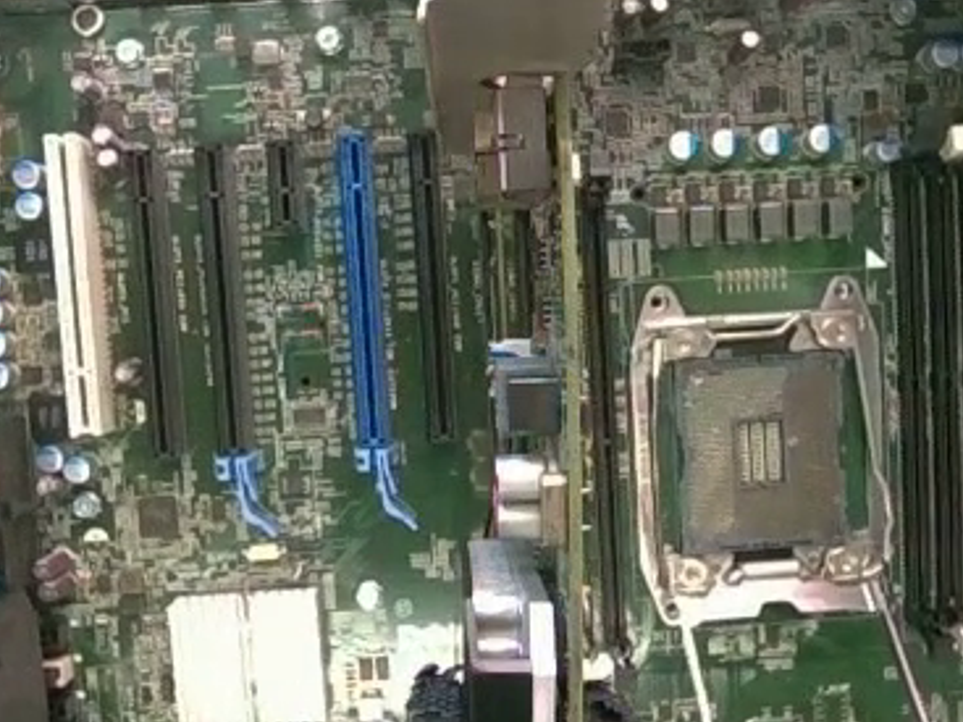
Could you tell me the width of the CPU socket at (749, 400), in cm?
Maybe 7.6 cm.
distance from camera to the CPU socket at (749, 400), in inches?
It's 12.2 in away.
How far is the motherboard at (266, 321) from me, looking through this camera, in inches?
Close to 12.1 in.
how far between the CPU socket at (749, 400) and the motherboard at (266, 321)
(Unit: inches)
5.8 in or so.
